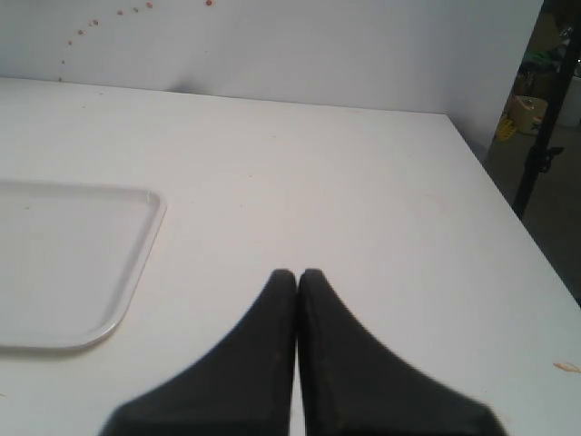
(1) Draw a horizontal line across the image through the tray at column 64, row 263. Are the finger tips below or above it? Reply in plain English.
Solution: In the image, the finger tips are below the tray at column 64, row 263.
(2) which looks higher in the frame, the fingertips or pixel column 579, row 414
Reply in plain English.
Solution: The fingertips are higher in the frame.
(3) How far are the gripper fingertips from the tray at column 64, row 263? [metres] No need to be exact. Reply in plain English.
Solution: About 0.31 meters from the tray at column 64, row 263.
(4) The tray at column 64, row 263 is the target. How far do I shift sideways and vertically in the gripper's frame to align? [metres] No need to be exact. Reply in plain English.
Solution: Move 0.19 meters left and 0.11 meters down.
